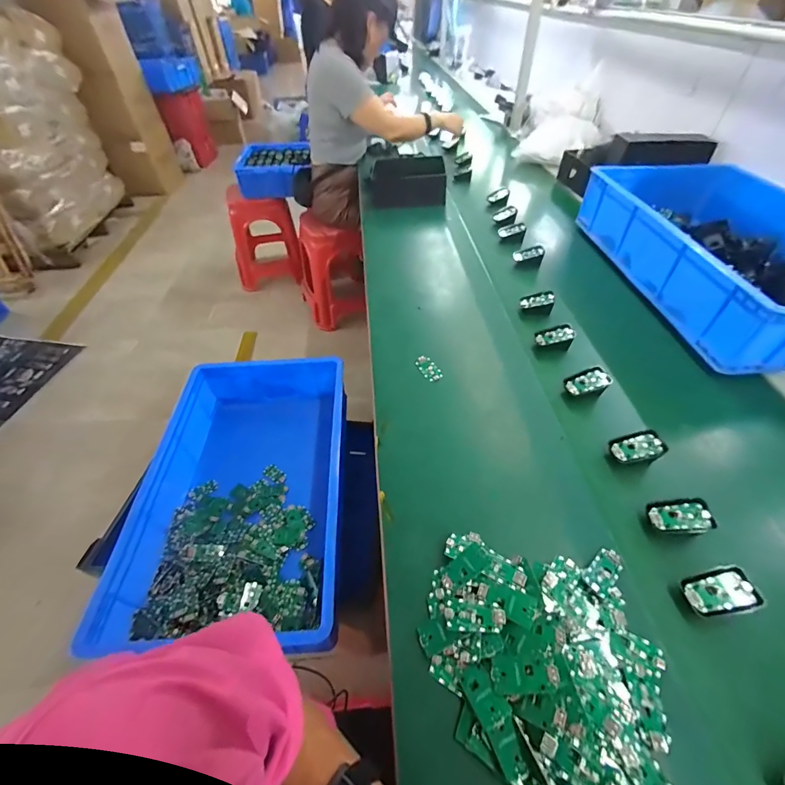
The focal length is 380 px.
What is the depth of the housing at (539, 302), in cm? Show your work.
Edge pixels: (519, 302), (554, 302)
True span ≈ 7.6 cm
Span in pixels = 554 - 519 = 35 px
Distance = focal length * true span / span in pixels = 380 * 7.6 / 35 = 82.5 cm
